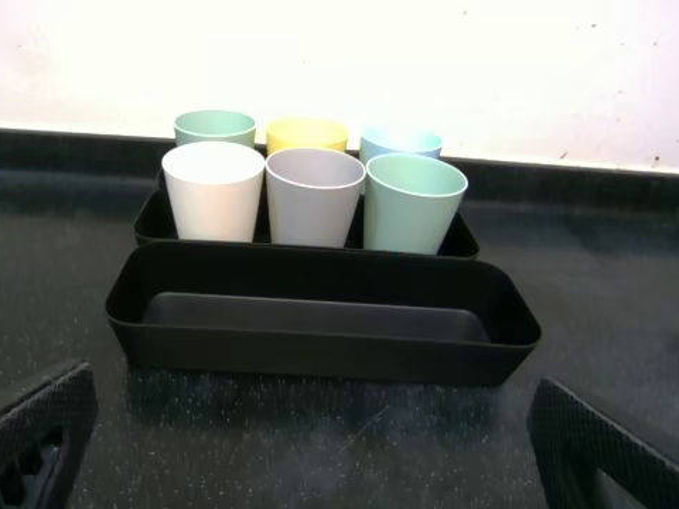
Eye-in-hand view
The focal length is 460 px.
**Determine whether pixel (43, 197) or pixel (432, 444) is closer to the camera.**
pixel (432, 444)

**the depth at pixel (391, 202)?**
33.3 cm

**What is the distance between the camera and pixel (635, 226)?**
52.0 cm

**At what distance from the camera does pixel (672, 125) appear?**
50.9 cm

